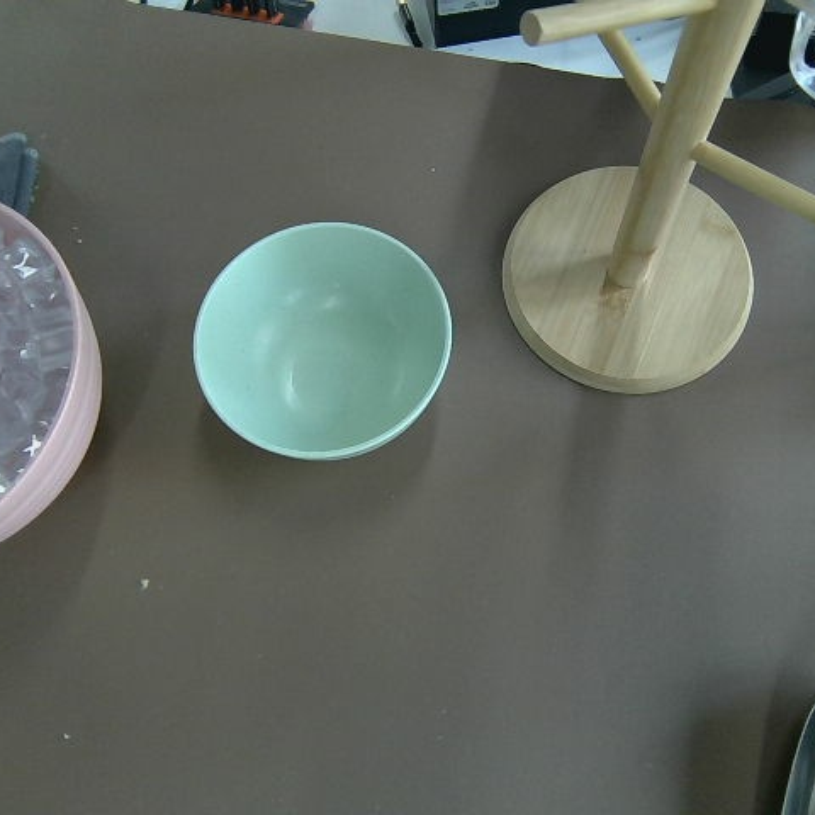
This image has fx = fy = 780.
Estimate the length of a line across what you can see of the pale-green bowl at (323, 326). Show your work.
Physical size ≈ 13.3 cm
Edges: (194, 341), (450, 341)
Apparent size = 450 - 194 = 256 px
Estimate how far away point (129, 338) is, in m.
0.47
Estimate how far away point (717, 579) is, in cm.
42.2
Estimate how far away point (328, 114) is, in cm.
52.3
